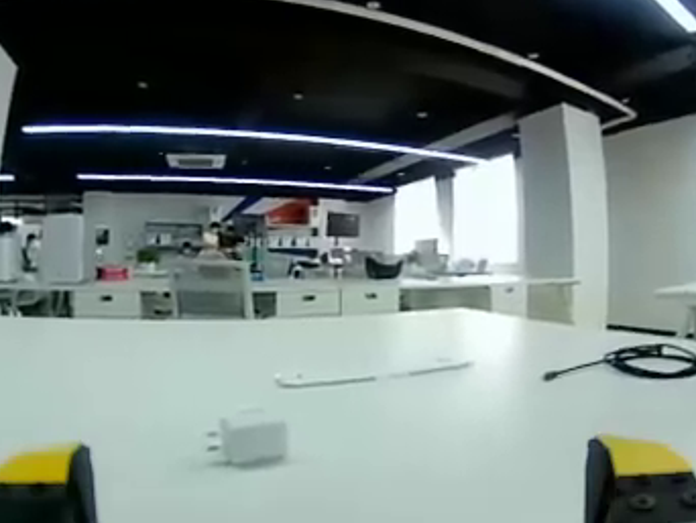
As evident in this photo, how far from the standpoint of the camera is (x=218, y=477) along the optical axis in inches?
10.99

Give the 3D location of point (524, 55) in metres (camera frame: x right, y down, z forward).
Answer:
(1.634, -1.875, 3.381)

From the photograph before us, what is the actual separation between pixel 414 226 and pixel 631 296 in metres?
3.46

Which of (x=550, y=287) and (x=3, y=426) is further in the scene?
(x=550, y=287)

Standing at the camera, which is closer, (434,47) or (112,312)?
(112,312)

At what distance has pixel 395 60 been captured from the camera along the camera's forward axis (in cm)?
369.7

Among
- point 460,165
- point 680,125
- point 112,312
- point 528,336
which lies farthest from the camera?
point 460,165

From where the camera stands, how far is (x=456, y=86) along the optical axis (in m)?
4.22

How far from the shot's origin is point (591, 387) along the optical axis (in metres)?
0.47

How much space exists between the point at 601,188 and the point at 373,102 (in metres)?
2.89

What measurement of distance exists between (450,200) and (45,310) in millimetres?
5684

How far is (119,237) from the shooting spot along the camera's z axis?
5.28 meters

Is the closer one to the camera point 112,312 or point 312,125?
point 112,312

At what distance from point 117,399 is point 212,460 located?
0.644 ft

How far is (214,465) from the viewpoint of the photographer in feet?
0.98

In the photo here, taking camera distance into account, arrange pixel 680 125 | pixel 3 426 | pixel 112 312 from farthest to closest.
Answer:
1. pixel 680 125
2. pixel 112 312
3. pixel 3 426

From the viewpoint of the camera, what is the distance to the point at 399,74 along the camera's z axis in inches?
156.10

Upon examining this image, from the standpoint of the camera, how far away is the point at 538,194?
4.69 meters

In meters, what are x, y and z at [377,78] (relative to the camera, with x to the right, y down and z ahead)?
(0.309, -1.859, 4.078)

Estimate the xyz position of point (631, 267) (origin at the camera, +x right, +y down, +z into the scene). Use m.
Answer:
(3.841, 0.104, 4.877)

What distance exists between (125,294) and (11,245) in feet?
2.88

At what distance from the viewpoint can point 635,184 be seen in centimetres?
479.4

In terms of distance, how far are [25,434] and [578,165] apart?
200.29 inches
